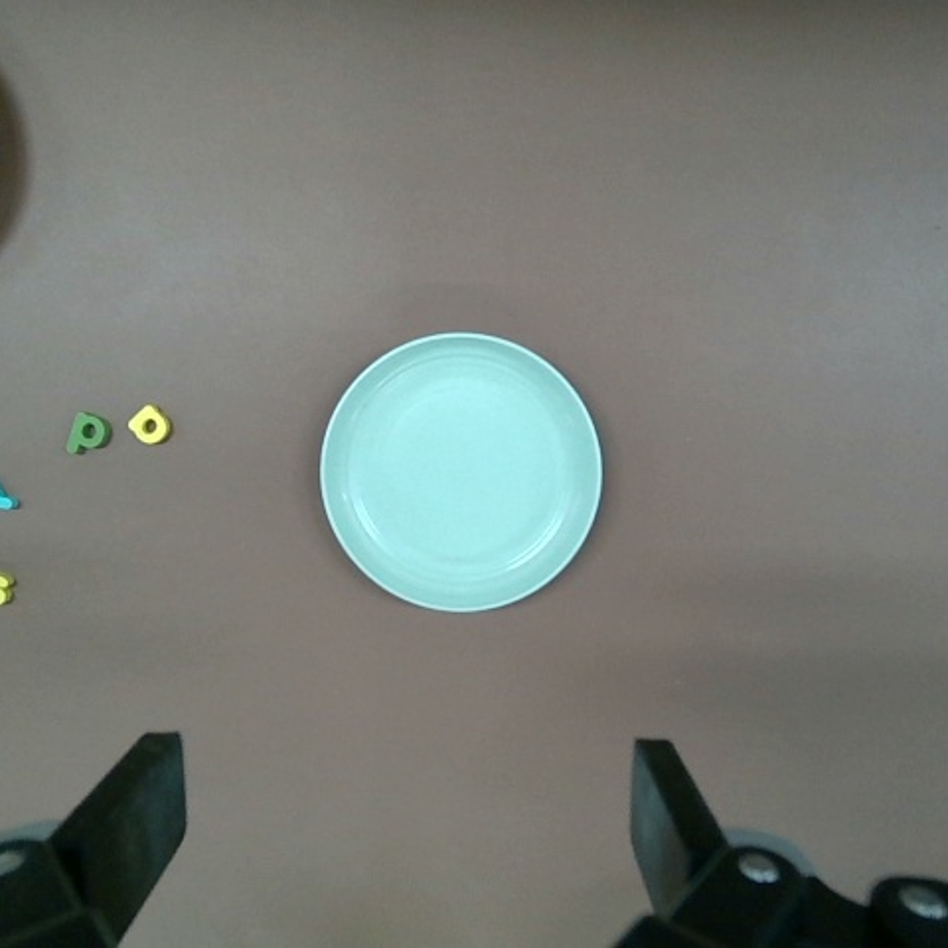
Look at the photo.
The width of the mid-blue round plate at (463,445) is 19.8 cm.
